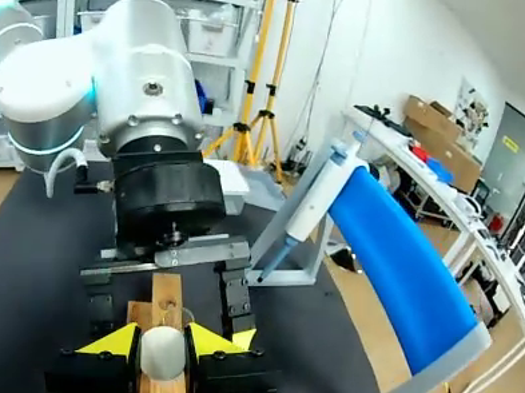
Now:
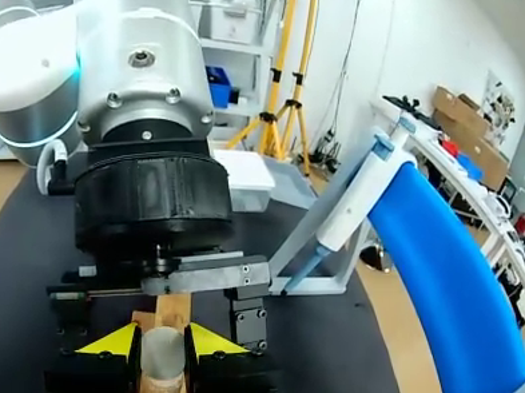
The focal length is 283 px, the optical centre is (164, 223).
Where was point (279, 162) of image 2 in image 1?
[253, 170]
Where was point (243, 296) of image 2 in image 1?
[230, 267]
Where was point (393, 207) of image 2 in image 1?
[351, 208]
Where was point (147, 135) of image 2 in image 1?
[157, 148]
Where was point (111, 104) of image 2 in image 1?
[130, 124]
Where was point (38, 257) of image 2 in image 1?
[35, 257]
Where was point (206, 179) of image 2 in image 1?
[209, 179]
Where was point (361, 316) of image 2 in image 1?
[331, 303]
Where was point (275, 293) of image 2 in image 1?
[252, 282]
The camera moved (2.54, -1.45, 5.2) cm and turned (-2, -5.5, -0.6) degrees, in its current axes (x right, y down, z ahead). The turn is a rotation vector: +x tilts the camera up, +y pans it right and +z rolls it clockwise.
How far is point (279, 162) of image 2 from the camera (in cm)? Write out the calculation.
In image 1: (253, 170)
Lens distortion: too large to triangulate
Depth: about 60.7 cm
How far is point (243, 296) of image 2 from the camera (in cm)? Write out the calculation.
In image 1: (230, 267)
Lens distortion: small
Corrected for the turn = (230, 267) rotated by (2, 5.5, 0.6) degrees = (259, 259)
Shift in y = 259 - 296 = -37 px
Pixels from centre = 259 - 223 = 36 px
Depth = (focal length * move down - pixels from centre * move ahead) / shift = (283 * (-1.45) - 36 * 5.2) / (-37) = (-410.35 - 187.2) / (-37) = -597.55 / (-37) = 16.1 cm
